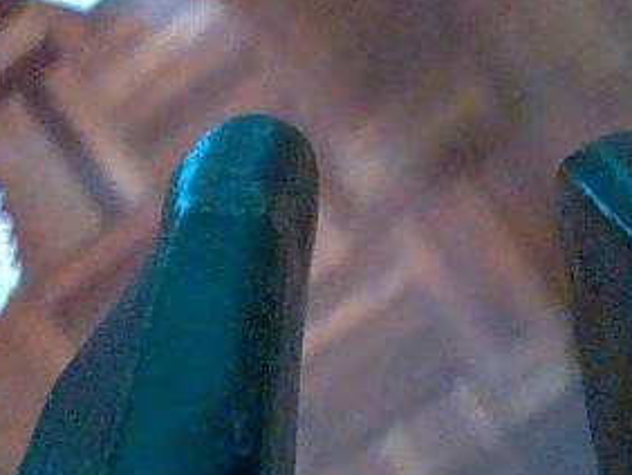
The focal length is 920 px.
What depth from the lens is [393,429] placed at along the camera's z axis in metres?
0.789

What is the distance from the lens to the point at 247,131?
0.107 meters

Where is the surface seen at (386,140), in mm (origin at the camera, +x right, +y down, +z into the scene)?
(59, -81, 753)

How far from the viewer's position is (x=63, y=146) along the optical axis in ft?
2.653

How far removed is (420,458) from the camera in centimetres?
78.7

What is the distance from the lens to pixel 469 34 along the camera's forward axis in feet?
2.390

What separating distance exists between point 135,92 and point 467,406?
0.387m

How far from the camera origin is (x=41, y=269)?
0.823m

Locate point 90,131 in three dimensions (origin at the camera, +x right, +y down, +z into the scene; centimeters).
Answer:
(-19.5, -9.4, 80.2)

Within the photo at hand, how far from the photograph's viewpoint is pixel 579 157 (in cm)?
10.3

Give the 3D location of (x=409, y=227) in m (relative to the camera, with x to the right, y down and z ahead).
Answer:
(0.078, -0.009, 0.762)

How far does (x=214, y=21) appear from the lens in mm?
770

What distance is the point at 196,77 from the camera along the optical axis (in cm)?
77.9
